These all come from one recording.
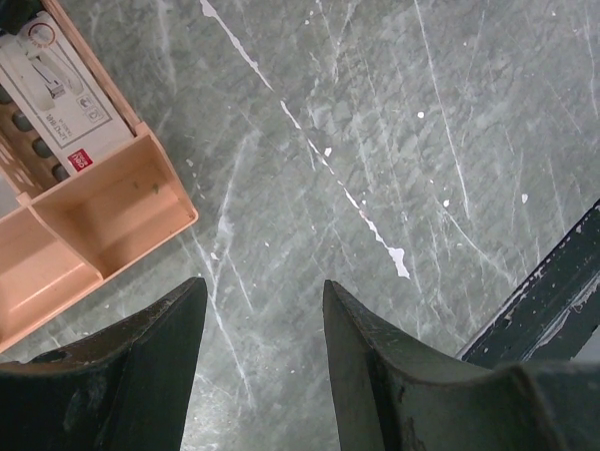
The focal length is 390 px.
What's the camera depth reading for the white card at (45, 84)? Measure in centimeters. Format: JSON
{"estimate_cm": 26.9}
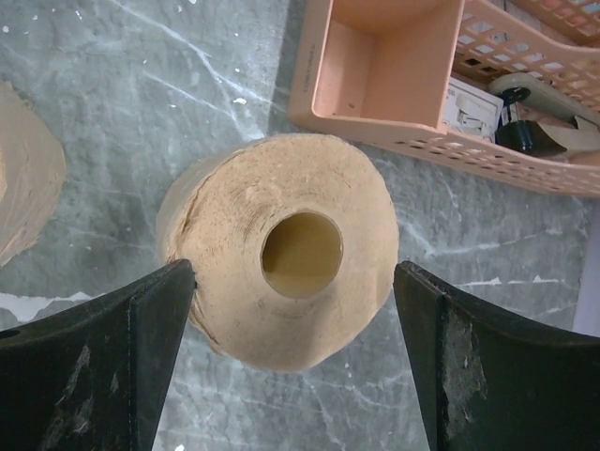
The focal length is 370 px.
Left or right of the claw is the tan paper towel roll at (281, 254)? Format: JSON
{"estimate": "left"}
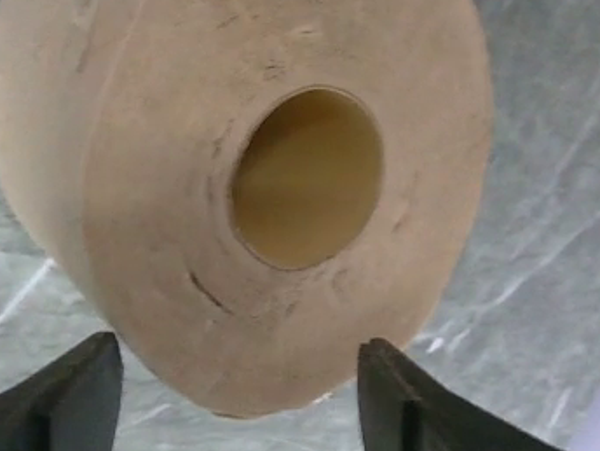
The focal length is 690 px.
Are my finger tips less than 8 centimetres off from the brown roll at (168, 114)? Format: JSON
{"estimate": true}
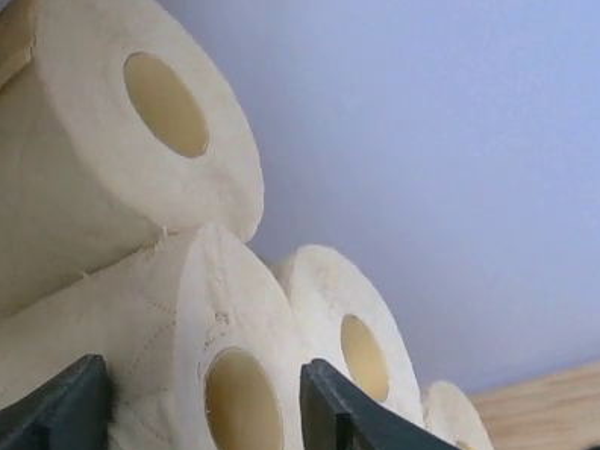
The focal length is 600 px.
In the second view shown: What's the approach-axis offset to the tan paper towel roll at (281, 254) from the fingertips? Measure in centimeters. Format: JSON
{"estimate_cm": 2.7}
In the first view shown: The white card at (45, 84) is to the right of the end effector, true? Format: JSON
{"estimate": false}
